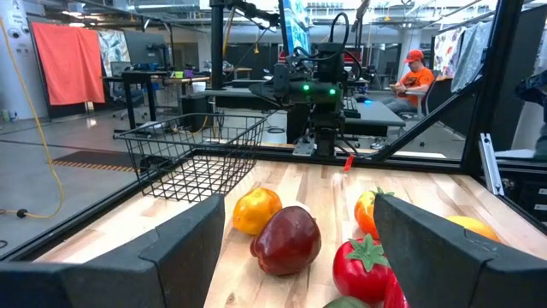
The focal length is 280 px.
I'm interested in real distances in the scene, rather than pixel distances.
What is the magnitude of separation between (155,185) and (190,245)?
0.567m

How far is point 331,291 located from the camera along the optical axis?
1.051ft

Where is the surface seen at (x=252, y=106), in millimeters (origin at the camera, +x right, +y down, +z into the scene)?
(-93, -199, 1104)

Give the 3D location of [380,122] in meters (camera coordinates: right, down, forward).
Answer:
(0.384, -0.123, 1.011)

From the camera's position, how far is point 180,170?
67.1 cm

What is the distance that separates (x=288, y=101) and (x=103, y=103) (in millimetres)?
6158

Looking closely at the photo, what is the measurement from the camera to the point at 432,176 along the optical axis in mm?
668

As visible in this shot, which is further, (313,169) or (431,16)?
(431,16)

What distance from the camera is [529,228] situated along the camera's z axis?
45.6 centimetres

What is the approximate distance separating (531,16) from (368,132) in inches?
112.92

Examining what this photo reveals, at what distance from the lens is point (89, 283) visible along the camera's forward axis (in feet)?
0.131

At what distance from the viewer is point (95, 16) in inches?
206.21

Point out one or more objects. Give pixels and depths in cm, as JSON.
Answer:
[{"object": "produce", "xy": [286, 243], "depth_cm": 32.1}]

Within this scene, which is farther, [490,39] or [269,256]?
[490,39]

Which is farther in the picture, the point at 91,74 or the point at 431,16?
the point at 91,74

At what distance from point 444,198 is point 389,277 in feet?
1.194

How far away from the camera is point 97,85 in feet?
17.938

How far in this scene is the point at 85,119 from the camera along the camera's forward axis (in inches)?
205.33
